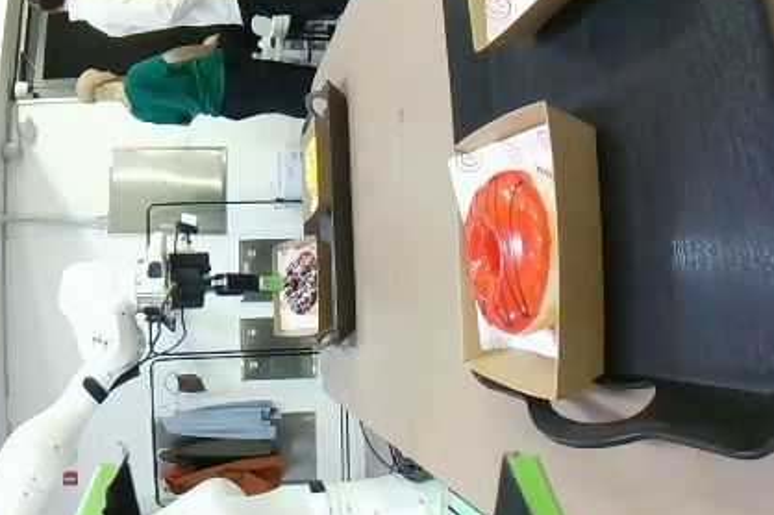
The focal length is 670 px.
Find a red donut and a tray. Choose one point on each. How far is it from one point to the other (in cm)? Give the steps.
Red donut: pixel (511, 251), depth ~ 34.2 cm
Tray: pixel (660, 56), depth ~ 25.3 cm
Difference across the image ~ 9.3 cm
Depth difference = 34.2 - 25.3 = 8.9 cm
Distance = sqrt(difference across the image**2 + depth difference**2) = sqrt(9.3**2 + 8.9**2) = 12.9 cm
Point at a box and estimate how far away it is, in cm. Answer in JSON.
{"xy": [508, 12], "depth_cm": 33.9}
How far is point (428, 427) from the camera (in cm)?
60.6
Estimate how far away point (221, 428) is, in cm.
408.6
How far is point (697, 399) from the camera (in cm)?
23.4
